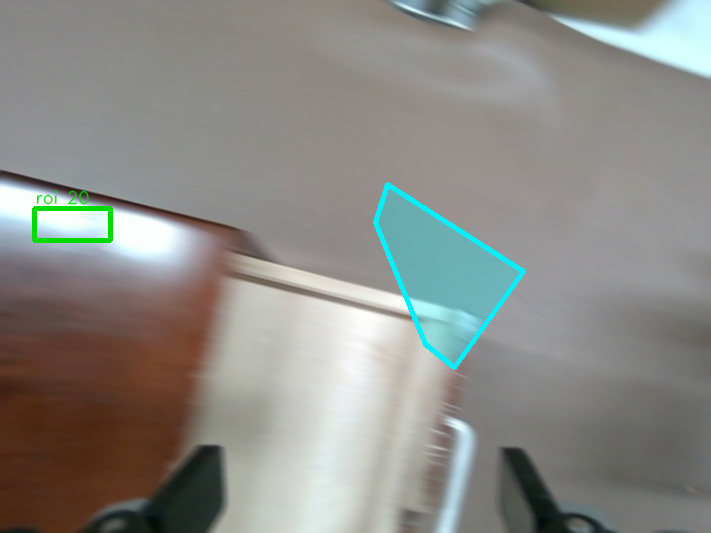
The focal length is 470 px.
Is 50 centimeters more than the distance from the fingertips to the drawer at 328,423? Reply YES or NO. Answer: YES
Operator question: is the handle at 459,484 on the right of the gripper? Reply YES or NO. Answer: YES
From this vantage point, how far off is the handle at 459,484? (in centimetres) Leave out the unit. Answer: 50.3
